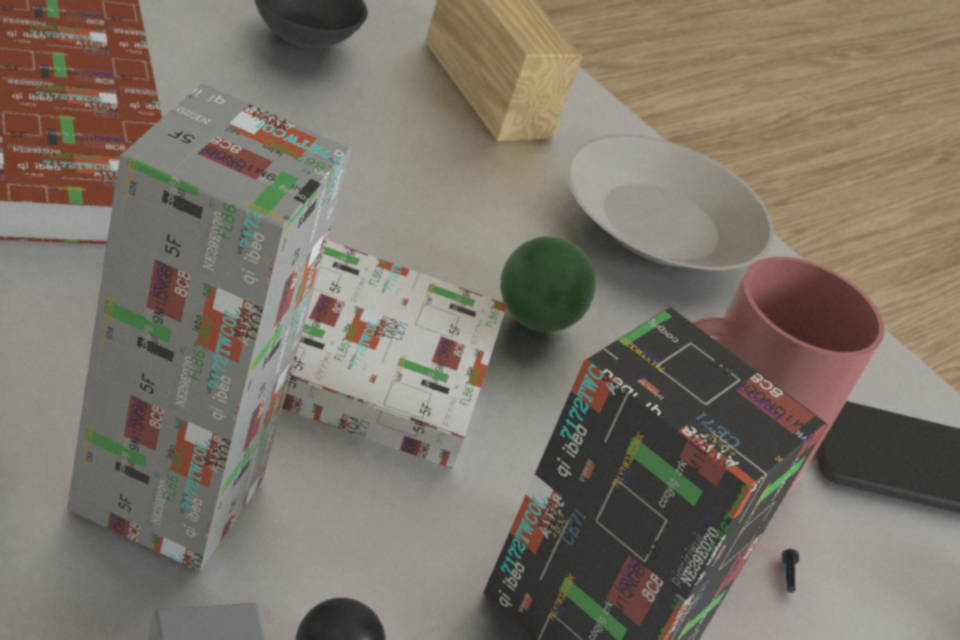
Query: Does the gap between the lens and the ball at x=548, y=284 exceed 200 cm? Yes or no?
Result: no
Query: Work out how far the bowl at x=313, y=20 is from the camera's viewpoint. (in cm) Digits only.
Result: 108.0
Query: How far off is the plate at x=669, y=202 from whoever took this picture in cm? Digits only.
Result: 102.6
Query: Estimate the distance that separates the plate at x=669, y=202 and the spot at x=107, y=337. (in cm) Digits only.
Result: 50.9
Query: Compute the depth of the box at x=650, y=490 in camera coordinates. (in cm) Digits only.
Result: 62.2
